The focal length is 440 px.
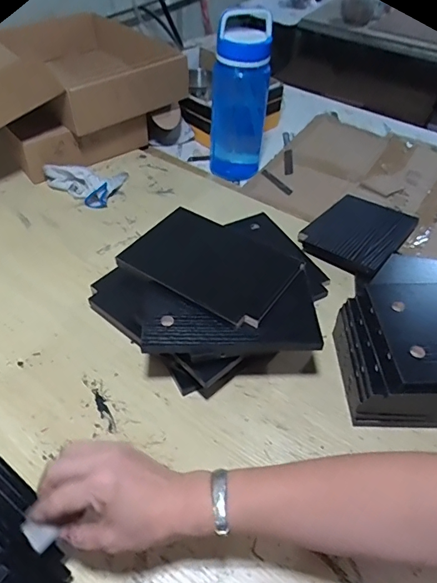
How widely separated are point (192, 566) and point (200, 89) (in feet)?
3.078

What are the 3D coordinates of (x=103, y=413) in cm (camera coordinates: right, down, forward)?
(-13.6, 14.4, 52.5)

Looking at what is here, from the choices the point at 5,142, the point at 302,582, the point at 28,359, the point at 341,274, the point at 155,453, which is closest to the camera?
the point at 302,582

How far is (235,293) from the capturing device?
617 millimetres

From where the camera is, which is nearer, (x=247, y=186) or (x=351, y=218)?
(x=351, y=218)

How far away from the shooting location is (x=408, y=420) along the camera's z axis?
51.4 cm

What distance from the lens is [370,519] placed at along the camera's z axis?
32.2 cm

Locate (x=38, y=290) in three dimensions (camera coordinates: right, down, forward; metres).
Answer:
(-0.262, -0.002, 0.640)

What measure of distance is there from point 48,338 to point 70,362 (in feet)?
0.163

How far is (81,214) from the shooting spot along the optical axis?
767 millimetres

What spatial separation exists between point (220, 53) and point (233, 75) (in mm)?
41

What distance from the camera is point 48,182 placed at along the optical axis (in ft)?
2.661

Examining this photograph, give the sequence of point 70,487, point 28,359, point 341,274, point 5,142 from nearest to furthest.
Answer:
point 70,487
point 28,359
point 341,274
point 5,142

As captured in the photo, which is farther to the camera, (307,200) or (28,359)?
(307,200)

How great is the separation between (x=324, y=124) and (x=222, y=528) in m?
0.821

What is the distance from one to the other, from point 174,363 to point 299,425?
6.50 inches

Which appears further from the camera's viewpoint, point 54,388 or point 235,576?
point 54,388

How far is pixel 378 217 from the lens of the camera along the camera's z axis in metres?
0.763

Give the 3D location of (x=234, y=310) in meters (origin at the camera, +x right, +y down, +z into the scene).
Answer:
(0.022, 0.026, 0.624)

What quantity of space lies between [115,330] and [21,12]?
3.462 feet

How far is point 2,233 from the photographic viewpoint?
71.3 centimetres

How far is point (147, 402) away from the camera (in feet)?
1.754

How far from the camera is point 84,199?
2.565ft
